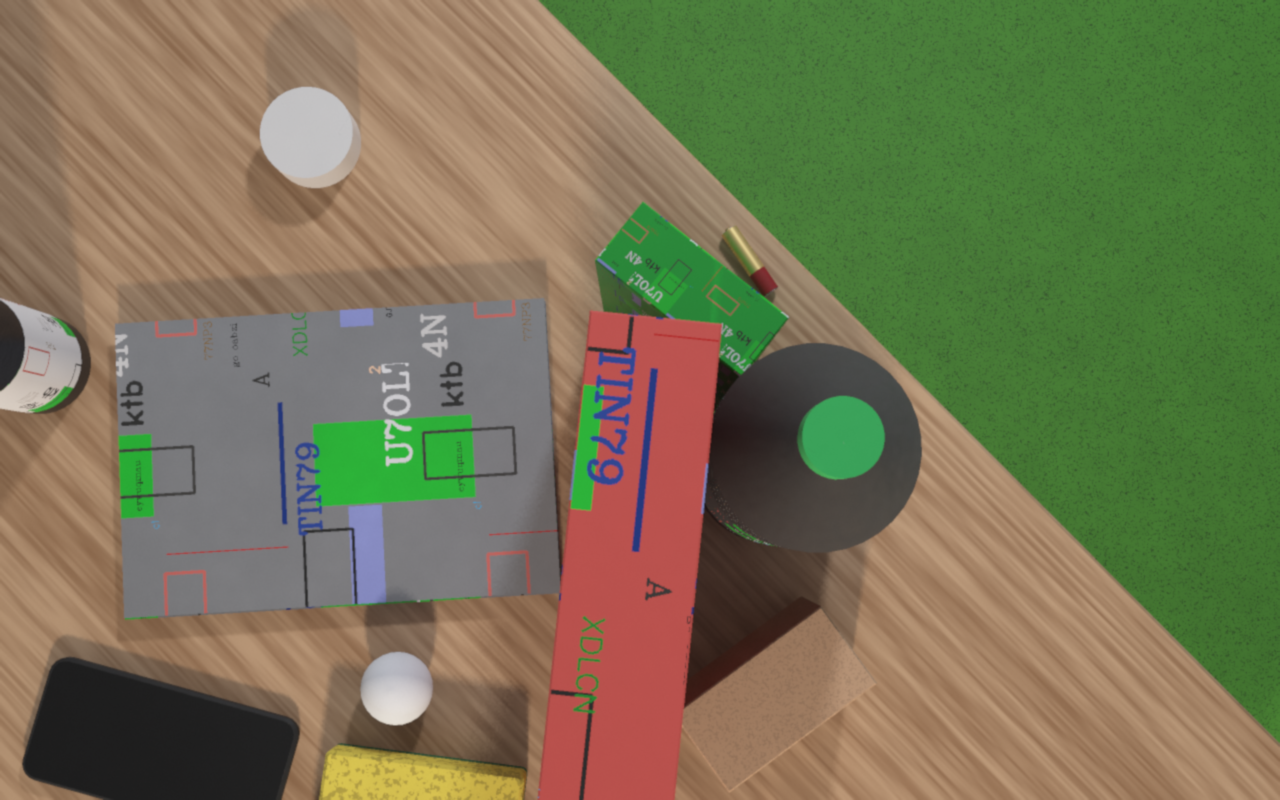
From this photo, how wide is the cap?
5.8 cm
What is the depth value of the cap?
82.5 cm
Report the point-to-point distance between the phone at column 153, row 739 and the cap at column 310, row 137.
35.2 cm
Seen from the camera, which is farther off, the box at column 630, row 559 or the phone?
the phone
